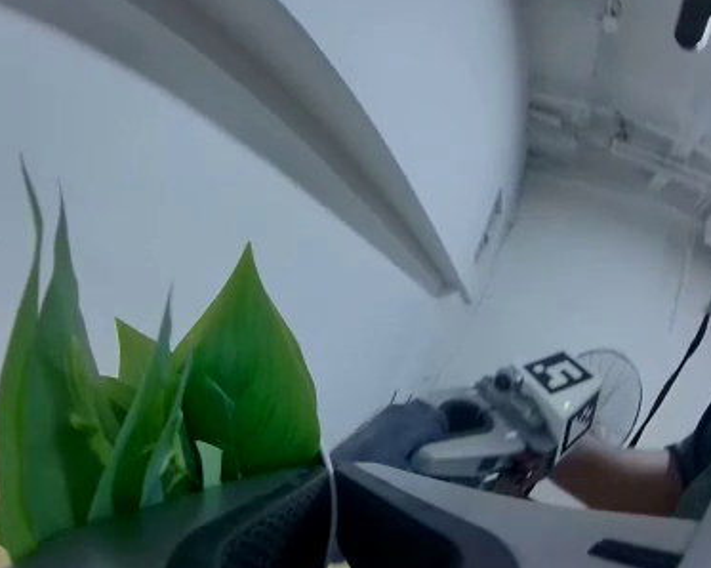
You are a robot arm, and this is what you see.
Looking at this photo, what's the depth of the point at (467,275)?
76.4 in
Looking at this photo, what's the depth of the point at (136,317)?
17.9 in
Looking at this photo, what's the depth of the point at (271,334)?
3.9 in
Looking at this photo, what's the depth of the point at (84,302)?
14.5 in
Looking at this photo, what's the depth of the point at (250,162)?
22.1 in
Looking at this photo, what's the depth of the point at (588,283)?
84.4 in
